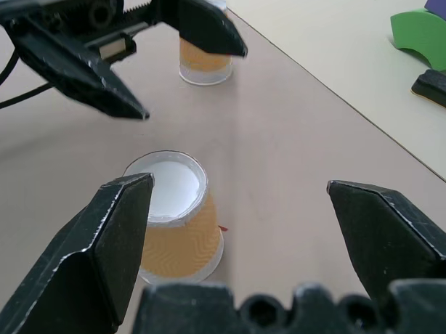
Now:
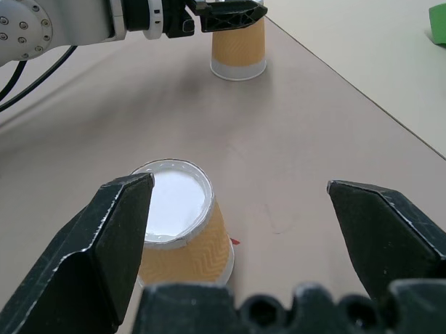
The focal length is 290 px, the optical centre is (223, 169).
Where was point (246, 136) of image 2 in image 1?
[229, 133]
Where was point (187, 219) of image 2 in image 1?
[185, 202]
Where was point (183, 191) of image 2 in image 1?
[179, 178]
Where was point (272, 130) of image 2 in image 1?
[253, 126]
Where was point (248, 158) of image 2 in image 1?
[232, 153]
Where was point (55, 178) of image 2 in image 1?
[44, 175]
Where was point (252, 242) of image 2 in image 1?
[239, 229]
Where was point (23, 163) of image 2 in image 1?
[10, 161]
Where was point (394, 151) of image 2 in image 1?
[364, 144]
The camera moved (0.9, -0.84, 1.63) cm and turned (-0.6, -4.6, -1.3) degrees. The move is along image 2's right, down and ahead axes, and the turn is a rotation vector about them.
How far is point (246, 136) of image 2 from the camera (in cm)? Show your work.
In image 1: (229, 133)
Lens distortion: small
Corrected for the turn = (229, 133) rotated by (0.6, 4.6, 1.3) degrees = (253, 130)
Parallax in x = 253 − 246 = 7 px, too small to triangulate
Depth by eye ≈ 29.0 cm
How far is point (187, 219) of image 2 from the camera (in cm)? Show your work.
In image 1: (185, 202)
Lens distortion: small
Corrected for the turn = (185, 202) rotated by (0.6, 4.6, 1.3) degrees = (208, 198)
Parallax in x = 208 − 187 = 21 px
Pixels from centre = 208 − 223 = -15 px
Depth = (focal length × move right − pixels from centre × move ahead) ÷ parallax = (290 × 0.9 − (-15) × 1.63) ÷ 21 = (261 − (-24.45)) ÷ 21 = 285.45 ÷ 21 = 13.6 cm
